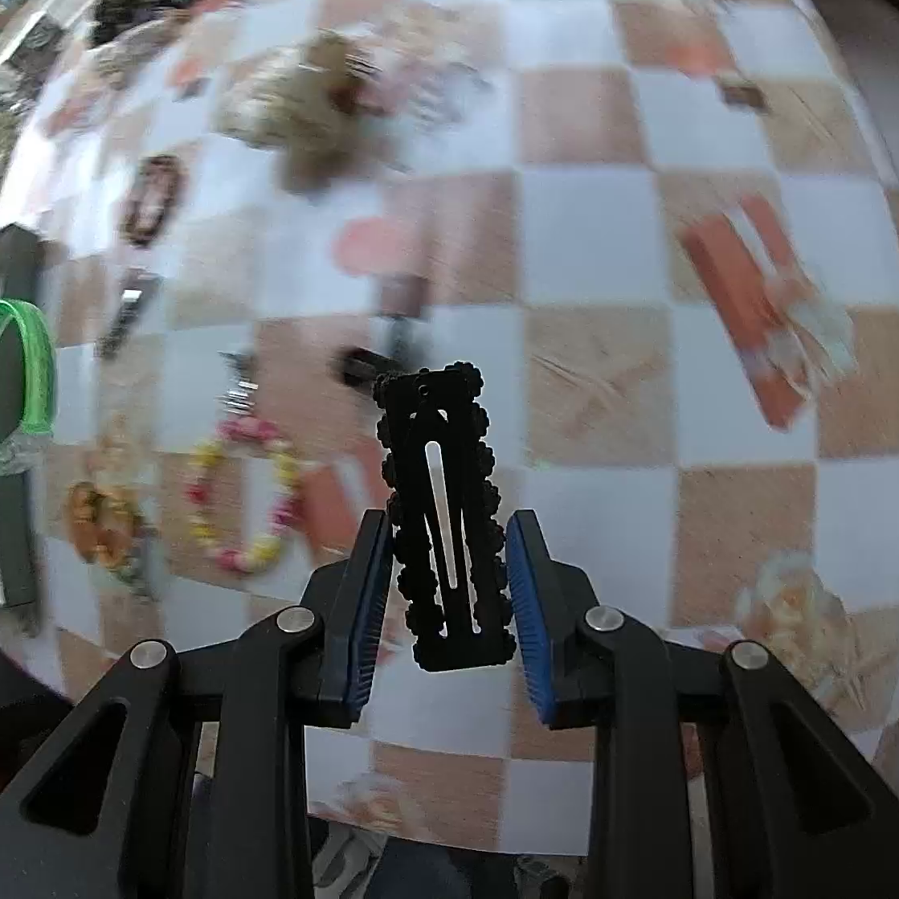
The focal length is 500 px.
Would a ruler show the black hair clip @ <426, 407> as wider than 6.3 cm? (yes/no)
No
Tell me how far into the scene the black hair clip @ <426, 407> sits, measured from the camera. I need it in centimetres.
12 cm
